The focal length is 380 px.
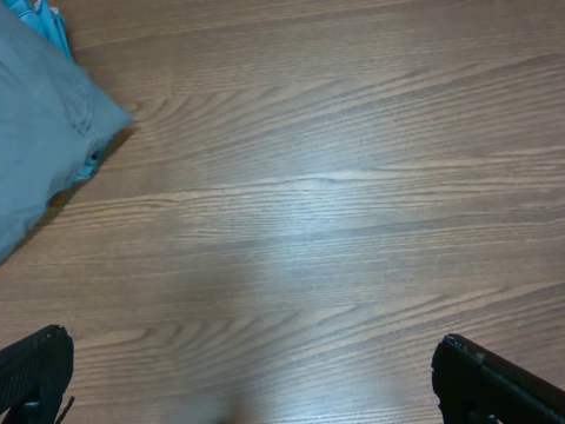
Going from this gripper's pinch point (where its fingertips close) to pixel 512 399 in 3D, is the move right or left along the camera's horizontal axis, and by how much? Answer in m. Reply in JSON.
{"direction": "right", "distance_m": 0.049}

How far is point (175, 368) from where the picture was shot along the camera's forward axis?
1.465ft

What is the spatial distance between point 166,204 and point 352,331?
0.897ft

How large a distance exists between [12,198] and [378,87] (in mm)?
449

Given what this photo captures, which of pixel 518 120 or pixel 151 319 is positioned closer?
pixel 151 319

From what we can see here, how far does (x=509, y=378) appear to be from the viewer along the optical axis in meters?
0.073

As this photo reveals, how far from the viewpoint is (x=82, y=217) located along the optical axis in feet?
1.508

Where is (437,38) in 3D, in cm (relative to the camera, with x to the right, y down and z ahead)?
(20.0, -22.6, 50.9)

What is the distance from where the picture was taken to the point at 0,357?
0.229ft

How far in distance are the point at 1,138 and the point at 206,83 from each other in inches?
9.50

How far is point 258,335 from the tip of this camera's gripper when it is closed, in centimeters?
37.9

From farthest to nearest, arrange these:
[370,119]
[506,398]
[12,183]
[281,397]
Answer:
[370,119]
[281,397]
[12,183]
[506,398]

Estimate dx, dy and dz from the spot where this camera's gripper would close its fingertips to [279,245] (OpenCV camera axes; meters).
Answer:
(0.003, 0.007, 0.374)

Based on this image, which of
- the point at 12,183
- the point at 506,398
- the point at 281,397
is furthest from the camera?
the point at 281,397

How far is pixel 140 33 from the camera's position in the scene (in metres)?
0.490

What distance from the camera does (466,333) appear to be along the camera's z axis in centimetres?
46.9

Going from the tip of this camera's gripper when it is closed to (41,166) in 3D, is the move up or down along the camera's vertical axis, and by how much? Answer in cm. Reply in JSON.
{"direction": "up", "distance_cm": 8.2}

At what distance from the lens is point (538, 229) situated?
19.18 inches

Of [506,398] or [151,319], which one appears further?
[151,319]

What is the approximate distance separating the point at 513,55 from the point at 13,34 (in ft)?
1.967

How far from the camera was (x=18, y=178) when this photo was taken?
384 millimetres

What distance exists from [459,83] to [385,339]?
336 mm

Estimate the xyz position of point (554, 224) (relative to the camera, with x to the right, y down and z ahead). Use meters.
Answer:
(0.332, 0.015, 0.489)

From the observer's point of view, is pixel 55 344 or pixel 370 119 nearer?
pixel 55 344

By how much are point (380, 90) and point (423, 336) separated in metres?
0.308

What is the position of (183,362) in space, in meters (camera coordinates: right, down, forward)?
(-0.119, 0.179, 0.448)

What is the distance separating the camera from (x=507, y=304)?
47.5 cm
